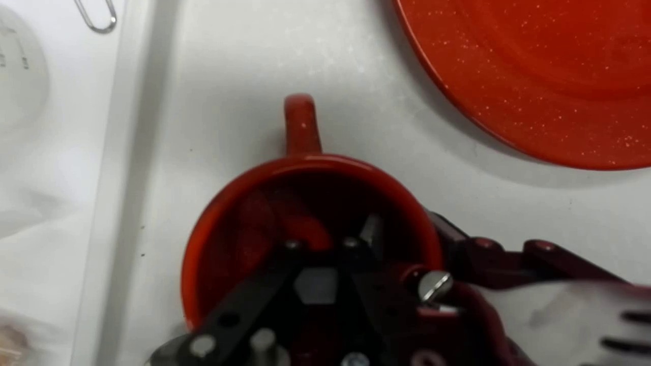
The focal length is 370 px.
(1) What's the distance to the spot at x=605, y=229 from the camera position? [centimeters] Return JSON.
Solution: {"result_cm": 22.9}
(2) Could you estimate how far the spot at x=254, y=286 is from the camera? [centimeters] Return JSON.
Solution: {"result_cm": 10.3}
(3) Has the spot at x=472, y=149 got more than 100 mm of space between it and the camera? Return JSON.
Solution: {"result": true}
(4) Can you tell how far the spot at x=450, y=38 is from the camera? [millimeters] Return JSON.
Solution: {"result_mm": 179}
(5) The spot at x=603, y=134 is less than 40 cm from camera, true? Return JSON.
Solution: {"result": true}
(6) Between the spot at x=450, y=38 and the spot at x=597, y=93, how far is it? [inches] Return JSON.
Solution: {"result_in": 3.6}
